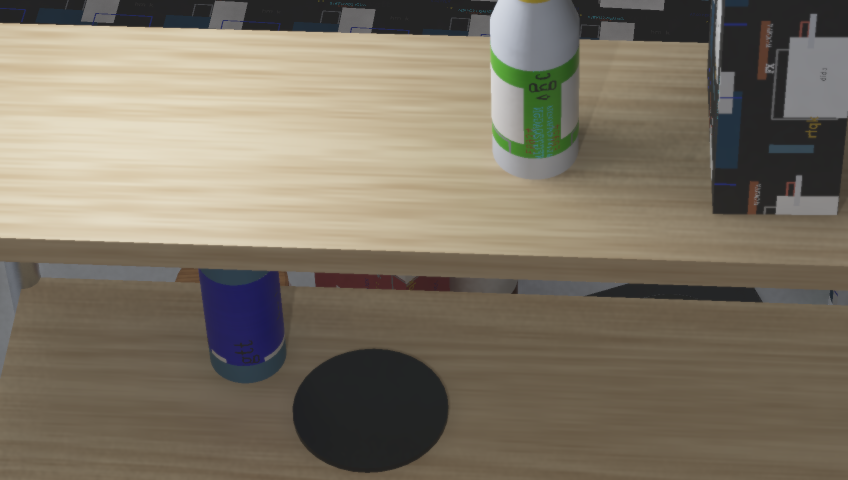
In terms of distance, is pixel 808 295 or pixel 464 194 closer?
pixel 464 194

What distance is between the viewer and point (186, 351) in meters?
1.644

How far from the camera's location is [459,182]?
4.746 ft

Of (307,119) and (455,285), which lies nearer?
(307,119)

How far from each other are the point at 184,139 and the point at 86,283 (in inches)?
9.24

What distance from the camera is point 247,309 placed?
158.1cm

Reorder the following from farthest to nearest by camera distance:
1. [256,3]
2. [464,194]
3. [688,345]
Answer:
[256,3]
[688,345]
[464,194]

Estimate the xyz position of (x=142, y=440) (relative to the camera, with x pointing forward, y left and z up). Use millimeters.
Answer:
(1599, 157, -112)

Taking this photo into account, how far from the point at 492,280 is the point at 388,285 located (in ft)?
0.242

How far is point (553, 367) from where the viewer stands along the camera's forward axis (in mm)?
1626

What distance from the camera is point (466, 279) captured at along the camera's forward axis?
5.962ft

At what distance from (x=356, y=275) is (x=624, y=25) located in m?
1.690

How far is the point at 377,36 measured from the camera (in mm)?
1524

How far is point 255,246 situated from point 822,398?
368 mm

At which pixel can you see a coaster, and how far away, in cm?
(370, 410), 160.4 cm

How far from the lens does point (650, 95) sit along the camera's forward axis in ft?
4.875

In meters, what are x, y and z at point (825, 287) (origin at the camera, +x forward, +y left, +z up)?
(1.411, -0.198, -0.023)

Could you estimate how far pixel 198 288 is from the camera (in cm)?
167.7
